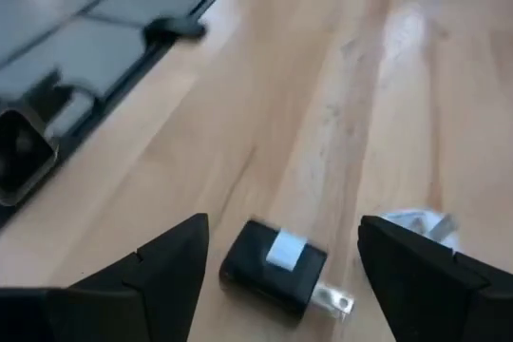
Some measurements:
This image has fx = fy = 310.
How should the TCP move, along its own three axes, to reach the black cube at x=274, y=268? Left: 0.1 cm, down: 2.4 cm, forward: 0.8 cm
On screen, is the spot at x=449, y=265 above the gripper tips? No
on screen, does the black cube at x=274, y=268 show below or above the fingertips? Below
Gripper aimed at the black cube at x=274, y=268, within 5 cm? Yes
